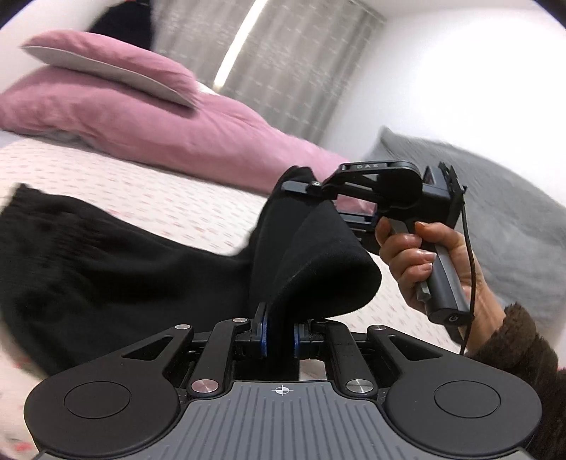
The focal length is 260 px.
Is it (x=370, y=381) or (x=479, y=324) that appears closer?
(x=370, y=381)

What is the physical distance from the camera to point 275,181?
2.612ft

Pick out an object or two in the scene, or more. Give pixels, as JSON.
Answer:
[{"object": "grey blanket", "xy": [513, 212]}, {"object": "dark fuzzy sleeve", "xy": [520, 347]}]

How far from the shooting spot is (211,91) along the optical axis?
100.4 cm

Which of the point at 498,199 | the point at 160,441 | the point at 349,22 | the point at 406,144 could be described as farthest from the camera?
the point at 349,22

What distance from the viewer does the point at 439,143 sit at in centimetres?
136.3

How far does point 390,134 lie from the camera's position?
5.732ft

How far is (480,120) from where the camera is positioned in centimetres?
113.8

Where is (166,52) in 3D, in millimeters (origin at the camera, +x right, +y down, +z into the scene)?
(-1051, -1705, 1723)

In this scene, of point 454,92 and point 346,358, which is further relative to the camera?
point 454,92

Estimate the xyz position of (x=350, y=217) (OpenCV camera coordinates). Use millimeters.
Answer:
(71, -28, 278)

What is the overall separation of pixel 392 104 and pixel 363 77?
2.095ft

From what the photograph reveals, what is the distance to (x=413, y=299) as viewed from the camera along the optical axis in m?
0.199

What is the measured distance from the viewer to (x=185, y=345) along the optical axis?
7.9 centimetres

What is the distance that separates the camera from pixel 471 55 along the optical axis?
1.131m

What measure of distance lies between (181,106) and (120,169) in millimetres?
282

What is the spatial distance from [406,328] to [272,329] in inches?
15.65

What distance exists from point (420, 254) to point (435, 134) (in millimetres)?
1712
